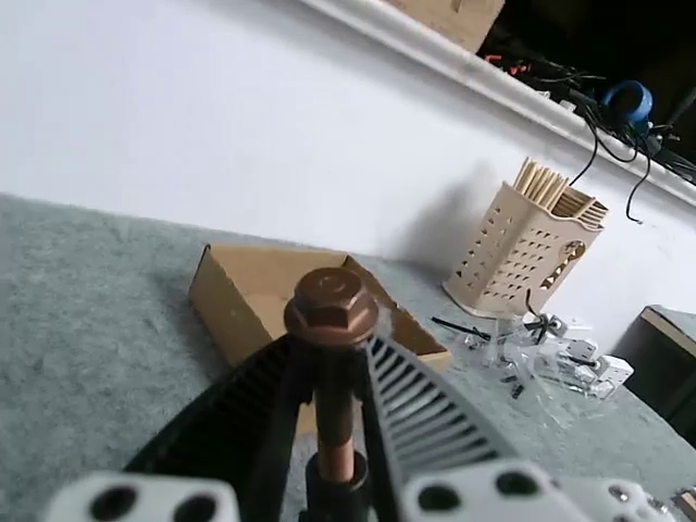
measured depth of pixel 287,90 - 47.8 centimetres.
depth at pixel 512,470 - 7.7 centimetres.
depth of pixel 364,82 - 51.5 centimetres.
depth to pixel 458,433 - 9.0 centimetres.
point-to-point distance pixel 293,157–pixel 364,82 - 10.8 centimetres.
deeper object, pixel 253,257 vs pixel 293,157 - Pixel 293,157.
